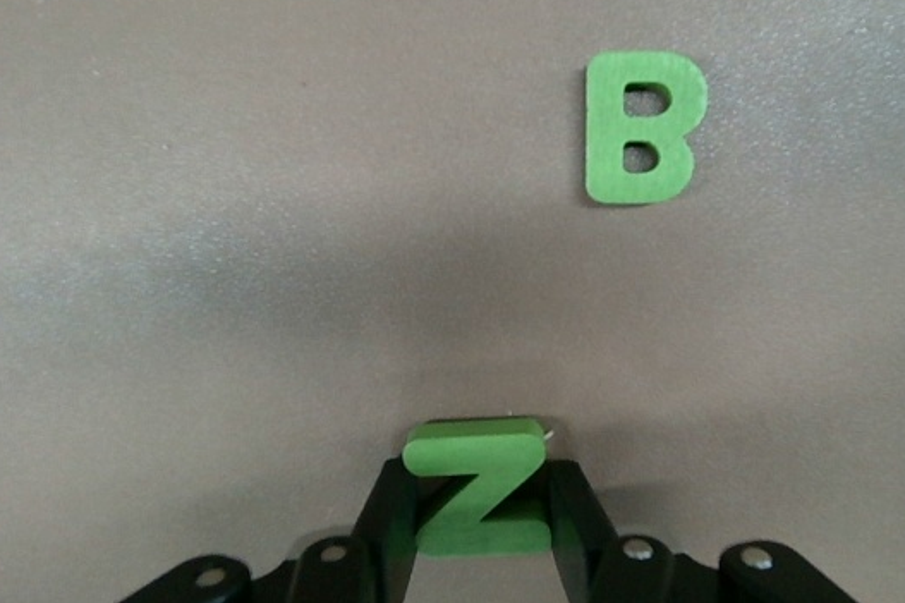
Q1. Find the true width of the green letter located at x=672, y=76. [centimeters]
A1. 2.2 centimeters

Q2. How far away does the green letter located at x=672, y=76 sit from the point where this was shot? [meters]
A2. 0.135 meters

